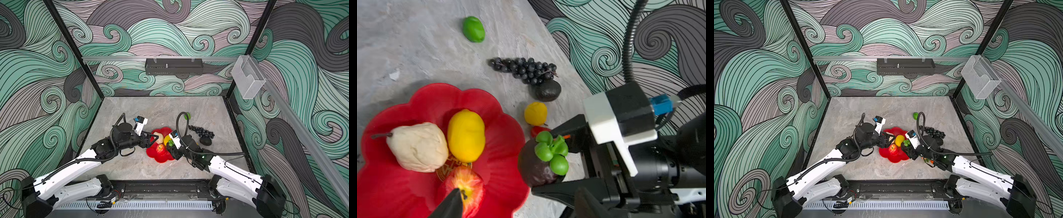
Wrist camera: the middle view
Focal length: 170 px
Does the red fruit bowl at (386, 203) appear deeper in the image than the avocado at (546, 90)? no
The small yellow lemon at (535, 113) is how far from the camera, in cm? Depth: 39.7 cm.
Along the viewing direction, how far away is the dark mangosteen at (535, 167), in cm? Roughly 19.4 cm.
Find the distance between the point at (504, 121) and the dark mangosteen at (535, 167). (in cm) Estimated: 16.2 cm.
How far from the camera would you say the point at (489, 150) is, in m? The depth is 0.339 m.
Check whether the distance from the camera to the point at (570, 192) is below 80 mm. no
